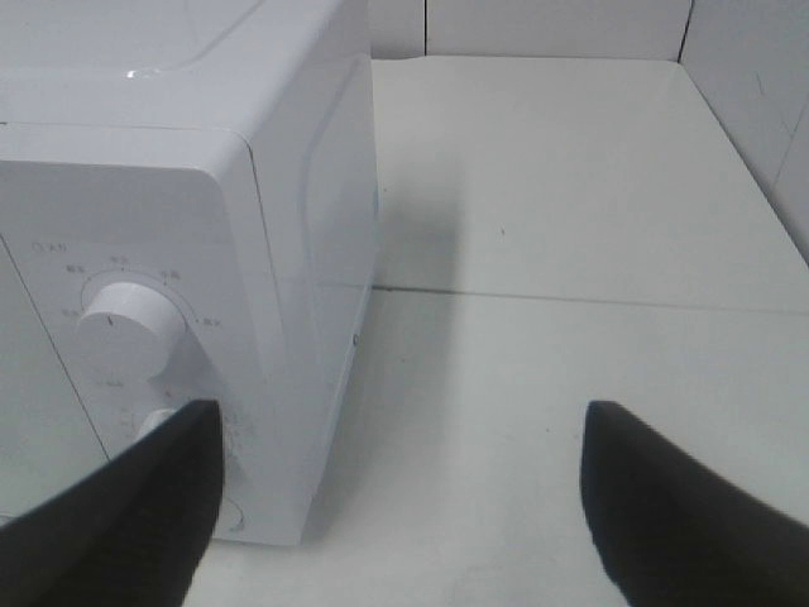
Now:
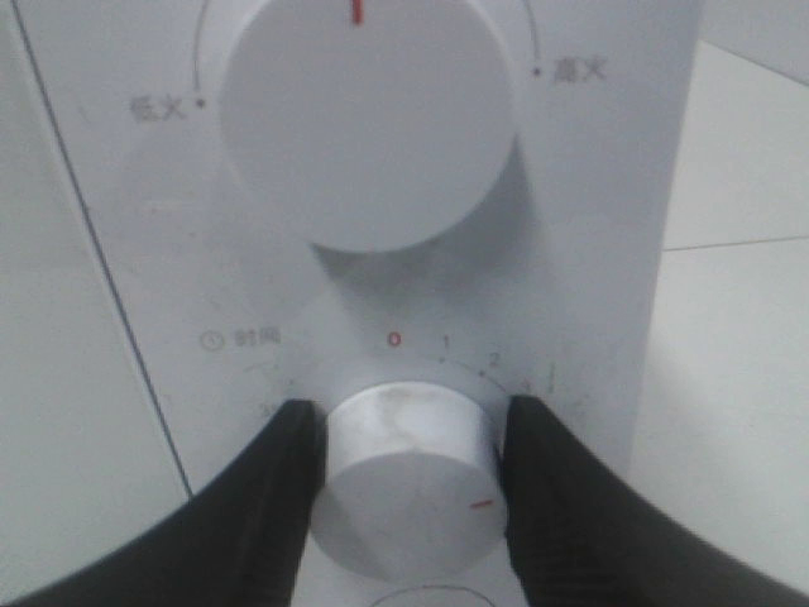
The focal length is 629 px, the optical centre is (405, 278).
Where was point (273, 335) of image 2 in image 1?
[105, 382]
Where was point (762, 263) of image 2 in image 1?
[565, 301]
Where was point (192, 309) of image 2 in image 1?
[74, 370]
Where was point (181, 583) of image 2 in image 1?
on the gripper
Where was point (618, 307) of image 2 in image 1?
[241, 389]
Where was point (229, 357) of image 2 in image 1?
[90, 387]
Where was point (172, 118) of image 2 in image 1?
[58, 315]
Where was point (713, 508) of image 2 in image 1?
[416, 465]
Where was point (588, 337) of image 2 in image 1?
[232, 397]
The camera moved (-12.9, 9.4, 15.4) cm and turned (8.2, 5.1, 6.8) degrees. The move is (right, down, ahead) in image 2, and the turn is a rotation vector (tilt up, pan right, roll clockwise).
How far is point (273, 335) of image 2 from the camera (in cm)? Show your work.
Same point in image 1: (105, 382)
Lens distortion: small
Corrected for the turn = (105, 382) rotated by (-8.2, -5.1, -6.8) degrees = (41, 527)
Parallax in x = 41 - 273 = -232 px
Pixels from centre = 41 - 405 = -364 px
Depth = (focal length · move right - pixels from centre · move ahead) / parallax = (629 · (-12.9) - (-364) · 15.4) / (-232) = (-8114.1 - (-5605.6)) / (-232) = -2508.5 / (-232) = 10.8 cm
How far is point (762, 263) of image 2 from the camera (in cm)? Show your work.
Same point in image 1: (565, 301)
Lens distortion: small
Corrected for the turn = (565, 301) rotated by (-8.2, -5.1, -6.8) degrees = (515, 375)
Parallax in x = 515 - 762 = -247 px
Pixels from centre = 515 - 405 = 110 px
Depth = (focal length · move right - pixels from centre · move ahead) / parallax = (629 · (-12.9) - 110 · 15.4) / (-247) = (-8114.1 - 1694) / (-247) = -9808.1 / (-247) = 39.7 cm
